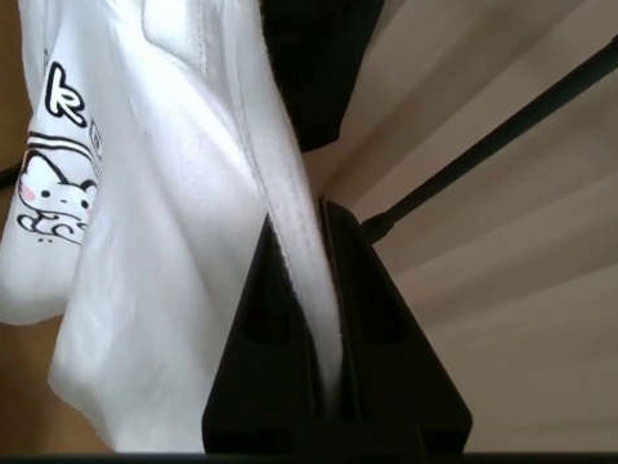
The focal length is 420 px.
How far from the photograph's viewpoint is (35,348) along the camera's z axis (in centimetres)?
94.2

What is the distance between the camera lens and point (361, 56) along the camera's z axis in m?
0.889

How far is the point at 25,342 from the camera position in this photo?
0.934 m

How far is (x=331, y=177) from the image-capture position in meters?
1.151

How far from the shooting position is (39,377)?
0.925 metres

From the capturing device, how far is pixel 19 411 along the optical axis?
877 mm

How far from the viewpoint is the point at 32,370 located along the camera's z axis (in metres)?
0.922

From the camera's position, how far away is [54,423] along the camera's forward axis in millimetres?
907
